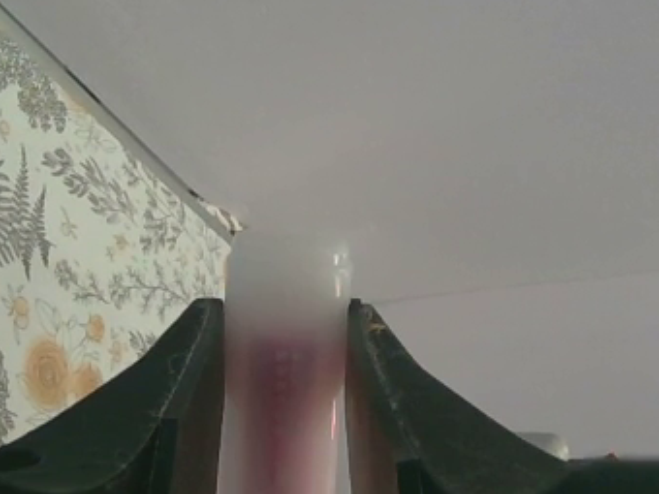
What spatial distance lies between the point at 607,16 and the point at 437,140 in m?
0.176

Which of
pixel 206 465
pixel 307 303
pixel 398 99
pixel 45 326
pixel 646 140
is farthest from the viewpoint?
pixel 646 140

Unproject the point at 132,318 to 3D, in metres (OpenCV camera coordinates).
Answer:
(-0.135, 0.049, 0.517)

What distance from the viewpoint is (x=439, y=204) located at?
2.404ft

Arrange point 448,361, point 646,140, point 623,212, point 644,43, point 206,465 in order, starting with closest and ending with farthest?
point 206,465, point 644,43, point 646,140, point 623,212, point 448,361

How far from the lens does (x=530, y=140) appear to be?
0.631m

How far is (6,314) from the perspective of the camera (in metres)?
0.393

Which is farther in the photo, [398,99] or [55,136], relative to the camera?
[398,99]

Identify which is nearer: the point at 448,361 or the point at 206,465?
the point at 206,465

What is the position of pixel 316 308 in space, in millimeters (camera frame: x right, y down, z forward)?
(-2, 11, 142)

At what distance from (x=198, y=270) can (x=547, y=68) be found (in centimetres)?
31.4

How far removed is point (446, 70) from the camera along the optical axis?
0.541m

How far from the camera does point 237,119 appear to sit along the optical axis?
592 millimetres

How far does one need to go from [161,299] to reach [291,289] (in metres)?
0.439

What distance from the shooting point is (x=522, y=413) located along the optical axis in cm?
87.0

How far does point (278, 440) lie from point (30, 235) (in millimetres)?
323

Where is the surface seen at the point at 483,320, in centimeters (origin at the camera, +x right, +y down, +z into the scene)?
(18.3, 8.8, 92.3)

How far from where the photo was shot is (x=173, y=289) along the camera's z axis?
582 millimetres

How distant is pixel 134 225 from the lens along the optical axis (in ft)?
1.765

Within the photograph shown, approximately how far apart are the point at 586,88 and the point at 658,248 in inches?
13.13

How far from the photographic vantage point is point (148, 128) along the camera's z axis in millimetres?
597

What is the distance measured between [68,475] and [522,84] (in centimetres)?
53.5

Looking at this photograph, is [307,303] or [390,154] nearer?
[307,303]
